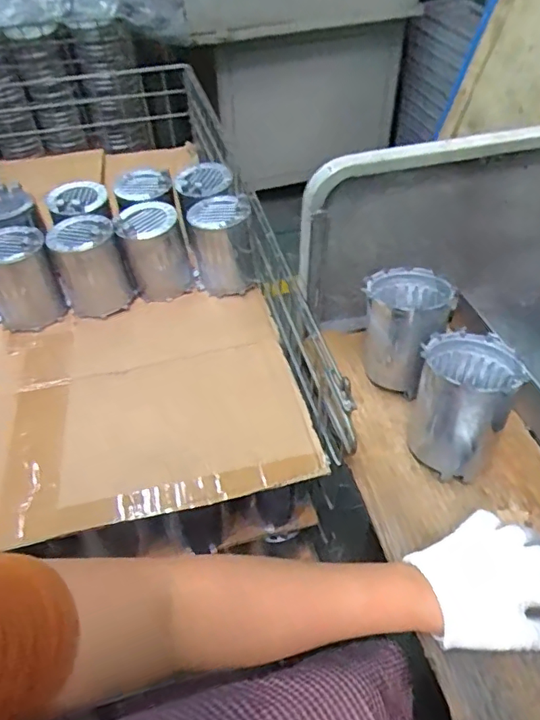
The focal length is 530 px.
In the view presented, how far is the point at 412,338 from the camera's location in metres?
0.579

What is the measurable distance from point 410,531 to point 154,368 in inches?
14.56

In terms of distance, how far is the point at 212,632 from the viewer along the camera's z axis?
1.269 ft

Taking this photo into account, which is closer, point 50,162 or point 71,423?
point 71,423

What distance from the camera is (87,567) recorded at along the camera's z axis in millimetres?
371

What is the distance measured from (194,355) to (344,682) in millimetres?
420

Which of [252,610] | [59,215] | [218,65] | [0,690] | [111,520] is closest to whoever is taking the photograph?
[0,690]

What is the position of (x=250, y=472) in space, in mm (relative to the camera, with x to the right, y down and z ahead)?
(-21, 121, 569)

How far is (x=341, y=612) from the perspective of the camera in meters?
0.412

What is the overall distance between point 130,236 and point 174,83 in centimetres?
54.4

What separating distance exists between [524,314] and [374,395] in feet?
0.675

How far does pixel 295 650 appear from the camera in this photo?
0.406 m

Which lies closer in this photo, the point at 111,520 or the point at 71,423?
the point at 111,520

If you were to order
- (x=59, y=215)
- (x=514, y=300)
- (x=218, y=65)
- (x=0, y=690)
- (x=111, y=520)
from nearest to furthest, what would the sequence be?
(x=0, y=690) → (x=111, y=520) → (x=514, y=300) → (x=59, y=215) → (x=218, y=65)

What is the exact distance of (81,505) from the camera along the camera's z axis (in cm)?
54.8

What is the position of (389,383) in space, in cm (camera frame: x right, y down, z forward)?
(13.8, 2.7, 61.6)

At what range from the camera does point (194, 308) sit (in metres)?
0.769

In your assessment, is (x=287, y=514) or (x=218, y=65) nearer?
(x=287, y=514)

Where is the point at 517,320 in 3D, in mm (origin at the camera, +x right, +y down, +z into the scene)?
(295, -47, 632)

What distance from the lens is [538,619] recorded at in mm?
436

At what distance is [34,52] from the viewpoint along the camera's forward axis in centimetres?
143.2

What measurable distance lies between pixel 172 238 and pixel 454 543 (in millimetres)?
547

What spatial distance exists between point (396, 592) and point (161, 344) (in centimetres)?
43.2
